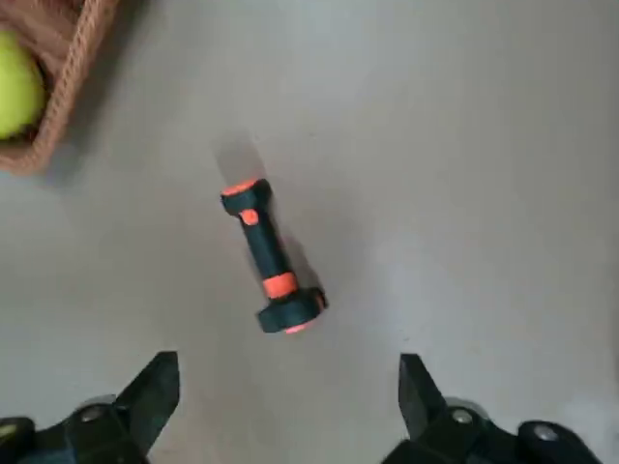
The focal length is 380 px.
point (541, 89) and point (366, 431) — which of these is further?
point (366, 431)

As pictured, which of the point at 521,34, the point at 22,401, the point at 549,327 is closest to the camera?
the point at 521,34

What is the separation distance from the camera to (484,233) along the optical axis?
0.457 m

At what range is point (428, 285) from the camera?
1.568ft

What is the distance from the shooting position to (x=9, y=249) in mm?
475

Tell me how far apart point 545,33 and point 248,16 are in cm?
31.7

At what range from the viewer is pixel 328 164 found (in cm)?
43.9

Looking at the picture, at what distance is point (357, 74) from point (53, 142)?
1.071 feet

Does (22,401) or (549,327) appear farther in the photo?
(22,401)

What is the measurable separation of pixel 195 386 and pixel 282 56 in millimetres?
444

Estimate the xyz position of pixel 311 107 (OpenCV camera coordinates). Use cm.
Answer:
(0.1, -14.6, 42.2)

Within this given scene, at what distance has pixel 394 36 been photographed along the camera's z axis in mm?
400

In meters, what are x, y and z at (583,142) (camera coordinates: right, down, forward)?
(0.312, -0.109, 0.425)

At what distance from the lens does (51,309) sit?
19.59 inches

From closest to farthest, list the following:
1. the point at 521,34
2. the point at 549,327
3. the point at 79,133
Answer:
the point at 521,34 → the point at 79,133 → the point at 549,327

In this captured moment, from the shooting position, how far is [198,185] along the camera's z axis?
1.472ft

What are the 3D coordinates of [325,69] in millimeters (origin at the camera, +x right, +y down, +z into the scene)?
(16, -185, 410)

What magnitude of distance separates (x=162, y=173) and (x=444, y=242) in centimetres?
35.2

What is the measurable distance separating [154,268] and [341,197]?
0.835 feet

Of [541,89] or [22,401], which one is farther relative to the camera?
[22,401]

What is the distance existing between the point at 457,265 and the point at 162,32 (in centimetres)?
43.6

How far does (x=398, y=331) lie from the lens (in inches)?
19.53

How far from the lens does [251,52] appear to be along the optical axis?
40.7cm
